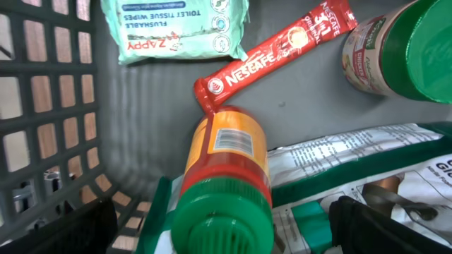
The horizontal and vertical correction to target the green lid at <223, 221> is 0.0 cm left and 0.3 cm down.
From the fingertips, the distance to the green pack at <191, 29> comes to 14.2 cm.
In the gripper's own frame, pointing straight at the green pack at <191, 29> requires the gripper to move up.
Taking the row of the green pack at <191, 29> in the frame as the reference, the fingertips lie below it.
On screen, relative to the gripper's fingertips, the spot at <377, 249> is lower.
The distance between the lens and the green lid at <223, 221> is 9.3 cm.
